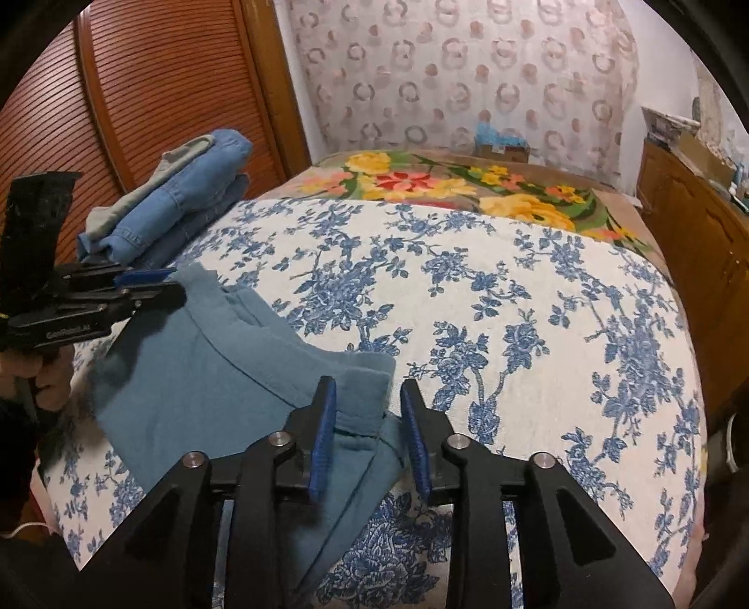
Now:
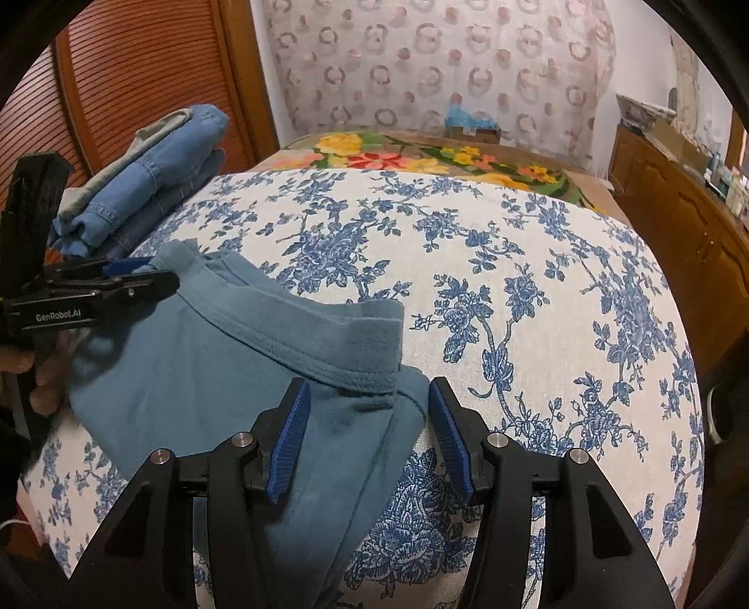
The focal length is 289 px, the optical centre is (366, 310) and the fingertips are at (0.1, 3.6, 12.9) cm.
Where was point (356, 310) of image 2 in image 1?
[352, 359]
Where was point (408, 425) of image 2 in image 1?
[386, 470]
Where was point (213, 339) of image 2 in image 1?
[222, 369]
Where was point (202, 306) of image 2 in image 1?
[214, 337]
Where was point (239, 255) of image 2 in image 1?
[254, 290]
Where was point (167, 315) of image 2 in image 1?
[181, 342]
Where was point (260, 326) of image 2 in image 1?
[264, 362]
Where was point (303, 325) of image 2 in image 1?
[302, 370]
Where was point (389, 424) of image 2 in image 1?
[368, 466]
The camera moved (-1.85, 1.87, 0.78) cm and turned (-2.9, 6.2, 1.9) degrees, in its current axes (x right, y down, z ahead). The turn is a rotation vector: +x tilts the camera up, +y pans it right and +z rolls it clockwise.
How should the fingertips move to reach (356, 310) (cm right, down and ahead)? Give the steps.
Same point in image 1: (352, 359)
Lens distortion: small
Corrected for the turn = (352, 359) rotated by (2.9, -6.2, -1.9) degrees = (322, 345)
Parallax in y = 345 - 310 = 35 px
Pixels from centre = 345 - 310 = 35 px
Depth = (focal length * move down - pixels from centre * move ahead) / parallax = (289 * 1.87 - 35 * 0.78) / 35 = (540.43 - 27.3) / 35 = 513.13 / 35 = 14.7 cm
Right of the camera = (x - centre x) * depth / focal length = (356 - 366) * 14.7 / 289 = -0.5 cm
Down from the camera = (y - centre y) * depth / focal length = (310 - 310) * 14.7 / 289 = 0.0 cm
Offset = (right, down, depth) - fingertips = (-0.5, 0.0, 14.7) - (0.1, 3.6, 12.9) = (-0.6, -3.6, 1.8) cm
Between the fingers? no
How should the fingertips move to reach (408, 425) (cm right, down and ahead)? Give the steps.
Same point in image 1: (386, 470)
Lens distortion: large, but it has little effect on this depth
Corrected for the turn = (386, 470) rotated by (2.9, -6.2, -1.9) degrees = (359, 451)
Parallax in x = 359 - 408 = -49 px
Pixels from centre = 359 - 366 = -7 px
Depth = (focal length * move right - pixels from centre * move ahead) / parallax = (289 * (-1.85) - (-7) * 0.78) / (-49) = (-534.65 - (-5.46)) / (-49) = -529.19 / (-49) = 10.8 cm
Right of the camera ≈ 1.7 cm
Down from the camera ≈ 4.6 cm
Offset = (right, down, depth) - fingertips = (1.7, 4.6, 10.8) - (0.1, 3.6, 12.9) = (1.6, 1.0, -2.1) cm
Between the fingers? yes
